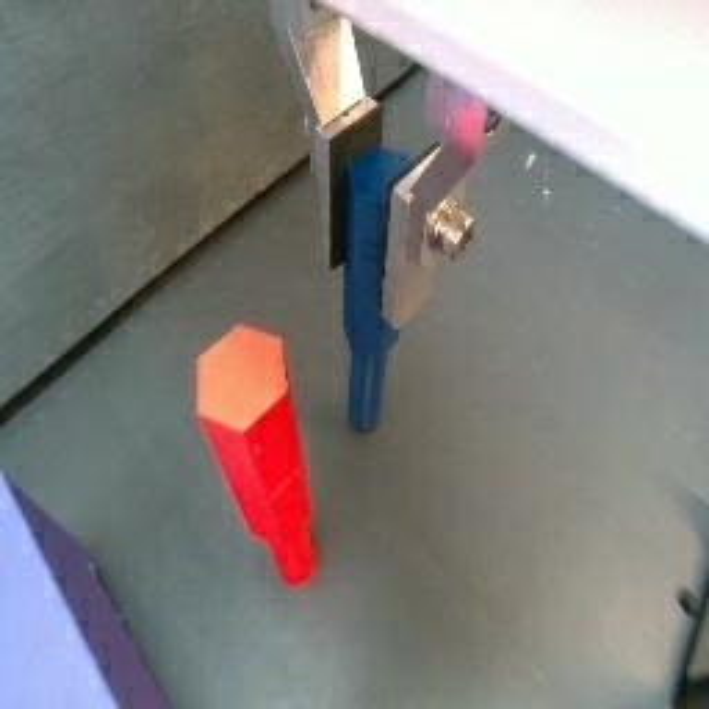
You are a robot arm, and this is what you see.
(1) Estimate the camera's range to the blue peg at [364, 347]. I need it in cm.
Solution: 17
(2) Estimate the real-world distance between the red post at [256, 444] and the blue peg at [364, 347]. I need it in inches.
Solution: 3
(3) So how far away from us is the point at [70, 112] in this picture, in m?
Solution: 0.22
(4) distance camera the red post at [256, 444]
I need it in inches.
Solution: 4
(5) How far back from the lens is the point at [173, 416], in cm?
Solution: 21
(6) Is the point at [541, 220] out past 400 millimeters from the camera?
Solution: No.
